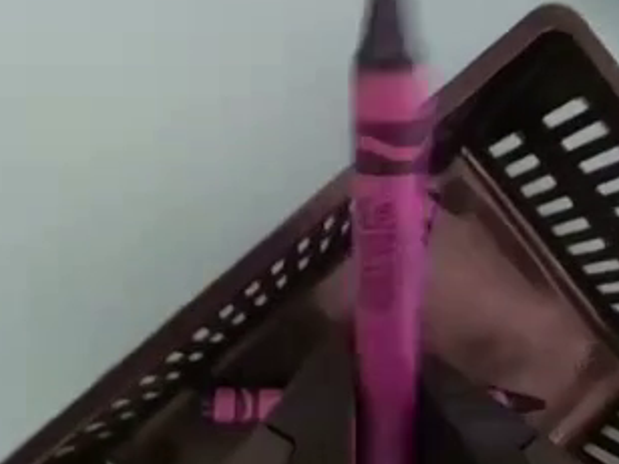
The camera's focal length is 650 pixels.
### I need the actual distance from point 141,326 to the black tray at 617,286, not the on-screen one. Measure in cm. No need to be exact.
13 cm

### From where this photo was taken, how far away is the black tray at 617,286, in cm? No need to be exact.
17 cm

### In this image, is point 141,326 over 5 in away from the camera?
yes

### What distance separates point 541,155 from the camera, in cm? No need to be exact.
16 cm

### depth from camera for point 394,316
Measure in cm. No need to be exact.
9 cm

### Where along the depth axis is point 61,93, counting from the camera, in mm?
180 mm

